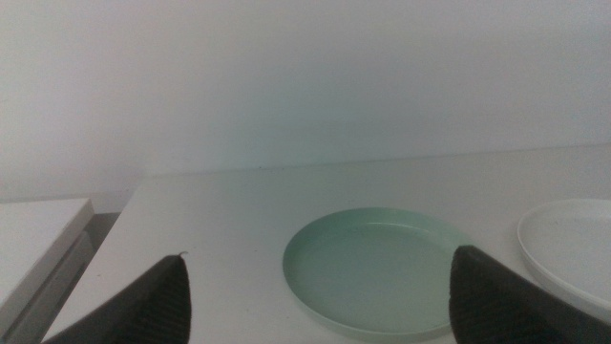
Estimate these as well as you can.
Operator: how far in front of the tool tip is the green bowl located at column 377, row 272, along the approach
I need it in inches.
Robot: 9.8 inches.
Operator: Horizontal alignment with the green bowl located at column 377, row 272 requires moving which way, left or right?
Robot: Right.
